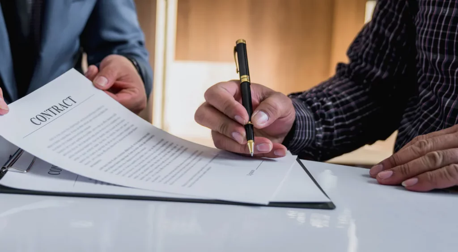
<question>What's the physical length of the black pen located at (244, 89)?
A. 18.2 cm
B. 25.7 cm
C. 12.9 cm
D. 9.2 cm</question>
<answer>C</answer>
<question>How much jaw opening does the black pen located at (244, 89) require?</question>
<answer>1.0 cm</answer>
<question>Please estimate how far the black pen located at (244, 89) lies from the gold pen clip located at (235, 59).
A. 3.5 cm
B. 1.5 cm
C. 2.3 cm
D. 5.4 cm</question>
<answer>D</answer>
